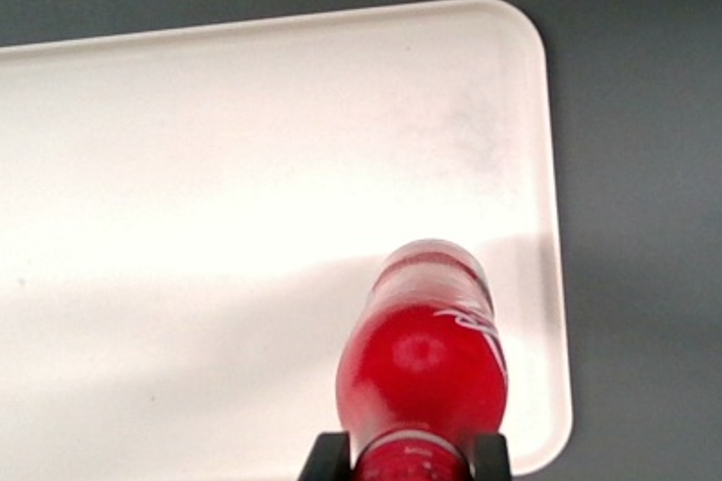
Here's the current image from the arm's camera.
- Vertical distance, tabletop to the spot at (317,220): 0.0 cm
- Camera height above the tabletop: 38.9 cm
